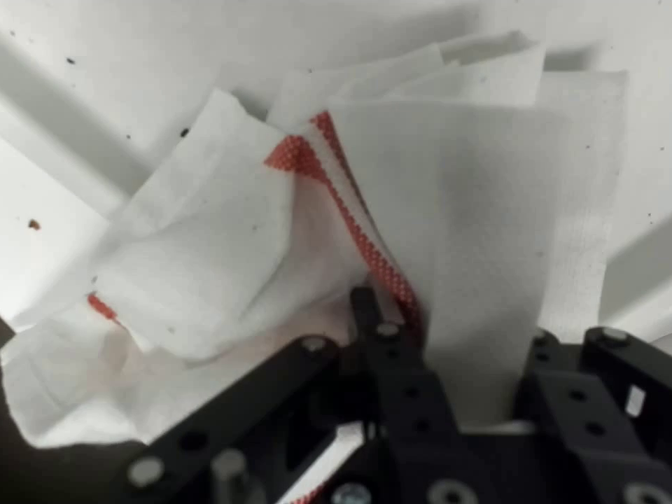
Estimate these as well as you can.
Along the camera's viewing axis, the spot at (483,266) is 124 millimetres out.
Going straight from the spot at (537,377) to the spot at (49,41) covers 182 millimetres.
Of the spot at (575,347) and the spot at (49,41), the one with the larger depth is the spot at (49,41).
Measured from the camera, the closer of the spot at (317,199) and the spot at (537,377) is the spot at (537,377).
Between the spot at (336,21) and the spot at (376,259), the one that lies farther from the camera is the spot at (336,21).
